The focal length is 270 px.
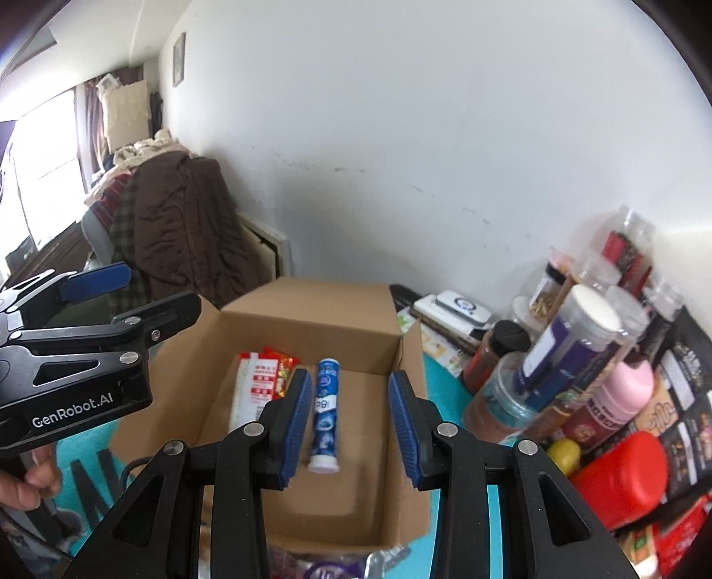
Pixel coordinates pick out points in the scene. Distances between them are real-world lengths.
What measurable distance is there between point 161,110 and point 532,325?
3010 millimetres

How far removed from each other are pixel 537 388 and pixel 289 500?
0.273 meters

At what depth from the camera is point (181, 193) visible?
23.82 inches

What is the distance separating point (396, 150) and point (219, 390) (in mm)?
484

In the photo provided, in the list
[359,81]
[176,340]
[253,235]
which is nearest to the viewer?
[176,340]

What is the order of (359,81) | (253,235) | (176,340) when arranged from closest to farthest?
(176,340), (359,81), (253,235)

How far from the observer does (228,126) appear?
83.1 cm

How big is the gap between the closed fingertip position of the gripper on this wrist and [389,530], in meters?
0.167

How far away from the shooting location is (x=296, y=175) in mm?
670

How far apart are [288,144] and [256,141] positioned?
0.200m

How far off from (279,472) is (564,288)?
31.4 cm

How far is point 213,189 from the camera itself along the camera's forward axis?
0.678 meters

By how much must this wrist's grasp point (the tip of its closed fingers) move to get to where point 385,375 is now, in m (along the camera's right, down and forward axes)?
(0.047, 0.063, 0.241)

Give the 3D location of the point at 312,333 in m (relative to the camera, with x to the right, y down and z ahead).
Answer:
(-0.048, 0.036, 0.331)

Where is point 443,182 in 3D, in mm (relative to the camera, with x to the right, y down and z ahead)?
(152, -200, 402)

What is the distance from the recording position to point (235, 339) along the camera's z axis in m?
0.350

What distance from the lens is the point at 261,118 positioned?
2.180ft

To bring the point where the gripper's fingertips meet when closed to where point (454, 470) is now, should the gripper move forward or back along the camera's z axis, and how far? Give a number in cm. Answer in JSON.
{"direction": "back", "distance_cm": 7.1}

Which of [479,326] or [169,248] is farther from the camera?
[169,248]

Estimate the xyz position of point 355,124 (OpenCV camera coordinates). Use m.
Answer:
(0.008, -0.361, 0.465)

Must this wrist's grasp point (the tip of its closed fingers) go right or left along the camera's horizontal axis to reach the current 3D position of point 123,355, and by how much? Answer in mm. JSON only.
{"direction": "left", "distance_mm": 80}

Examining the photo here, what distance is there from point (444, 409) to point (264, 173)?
818 mm

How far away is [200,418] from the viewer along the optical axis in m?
0.278

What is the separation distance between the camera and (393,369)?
0.340 meters

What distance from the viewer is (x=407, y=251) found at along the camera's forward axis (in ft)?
1.724

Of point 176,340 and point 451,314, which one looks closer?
point 176,340

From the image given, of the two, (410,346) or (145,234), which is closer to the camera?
(410,346)
